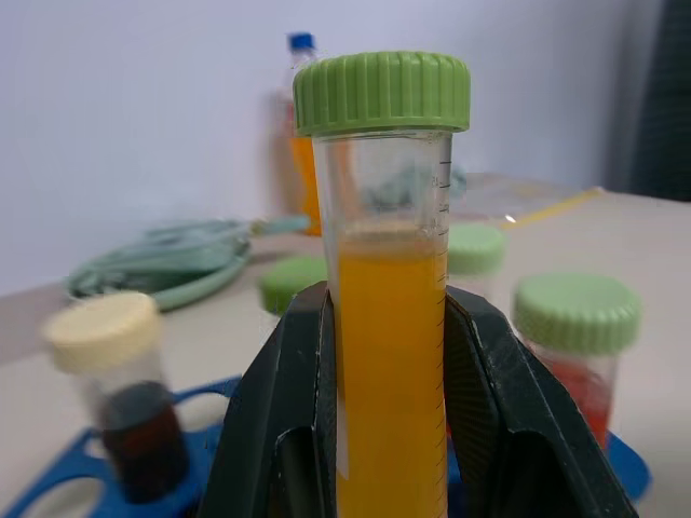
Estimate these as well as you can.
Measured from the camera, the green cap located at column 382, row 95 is 3 inches away.
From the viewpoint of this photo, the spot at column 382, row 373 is 3 inches away.
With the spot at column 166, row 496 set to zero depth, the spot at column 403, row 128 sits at -4 inches.
